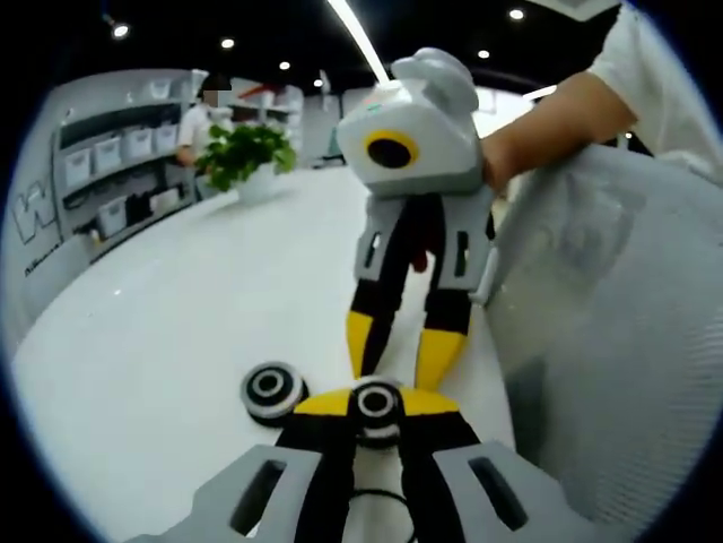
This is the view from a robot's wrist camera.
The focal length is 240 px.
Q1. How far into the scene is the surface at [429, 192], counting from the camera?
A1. About 137 millimeters from the camera.

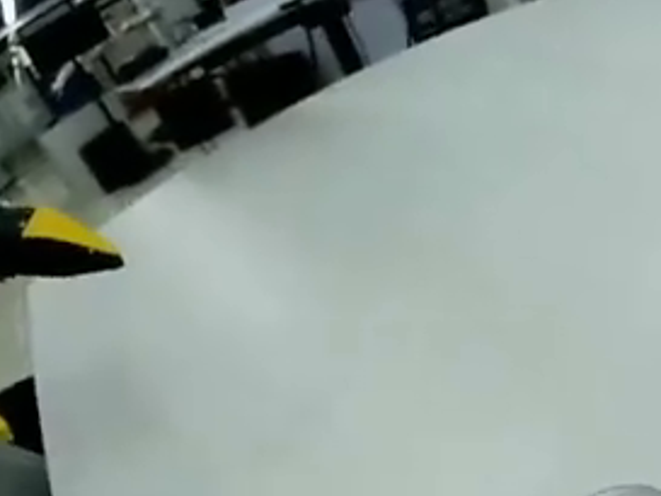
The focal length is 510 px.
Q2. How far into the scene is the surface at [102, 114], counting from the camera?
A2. About 3323 millimeters from the camera.

